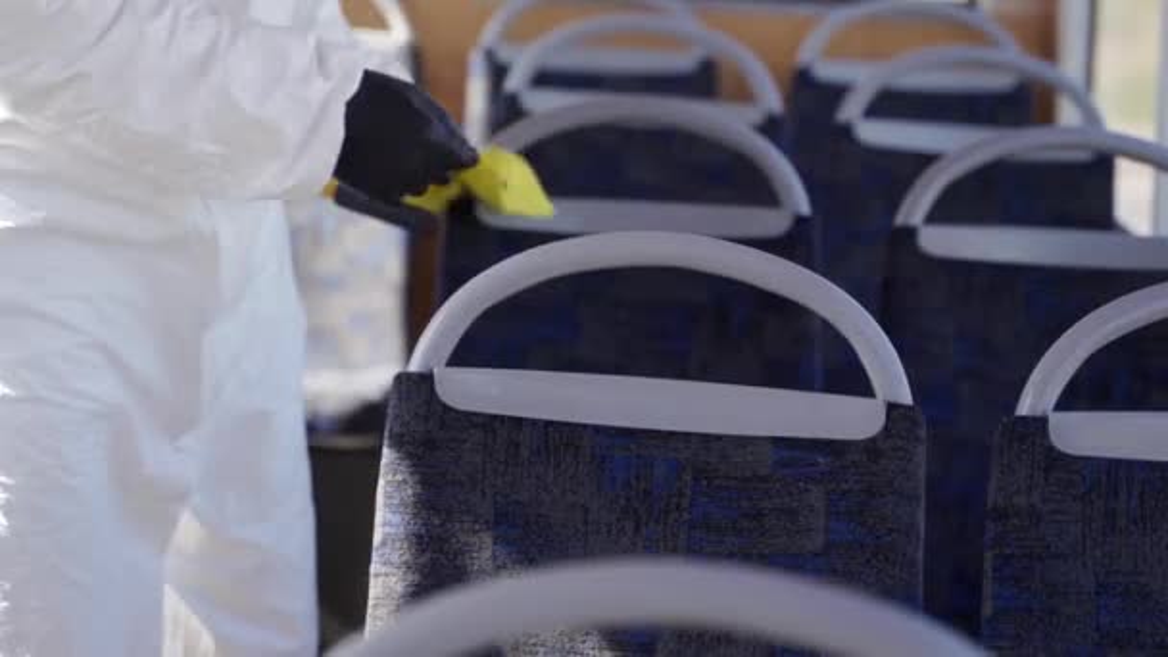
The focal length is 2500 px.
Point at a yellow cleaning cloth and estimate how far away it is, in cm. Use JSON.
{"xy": [488, 187], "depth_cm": 262.8}
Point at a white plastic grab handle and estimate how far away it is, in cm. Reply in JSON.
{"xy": [682, 260], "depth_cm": 206.2}
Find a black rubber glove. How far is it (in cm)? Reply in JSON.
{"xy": [398, 141], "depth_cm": 248.7}
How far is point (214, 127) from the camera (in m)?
2.287
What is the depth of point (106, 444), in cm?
233.5
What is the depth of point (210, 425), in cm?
252.3
